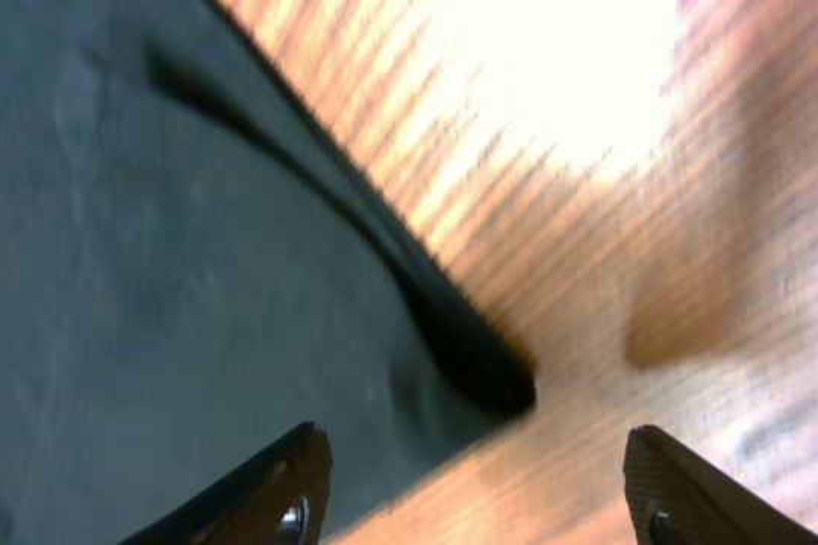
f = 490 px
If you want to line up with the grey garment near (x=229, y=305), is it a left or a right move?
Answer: left
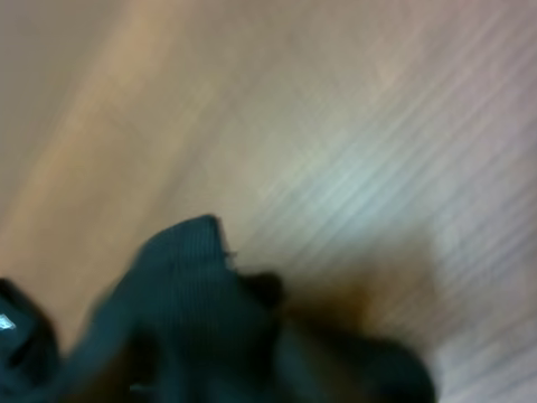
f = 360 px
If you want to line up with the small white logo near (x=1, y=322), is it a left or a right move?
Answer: left
